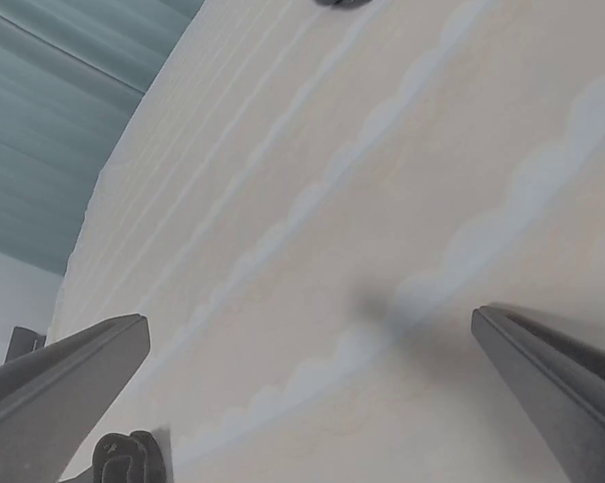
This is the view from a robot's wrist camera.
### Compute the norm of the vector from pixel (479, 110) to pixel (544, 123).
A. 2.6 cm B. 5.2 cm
A

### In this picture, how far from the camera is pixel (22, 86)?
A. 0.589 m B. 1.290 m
B

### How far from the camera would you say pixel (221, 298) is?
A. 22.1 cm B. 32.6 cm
A

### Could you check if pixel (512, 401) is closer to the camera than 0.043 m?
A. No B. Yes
A

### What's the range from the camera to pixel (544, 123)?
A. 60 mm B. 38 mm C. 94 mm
C

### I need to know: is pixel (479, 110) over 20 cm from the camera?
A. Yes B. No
B

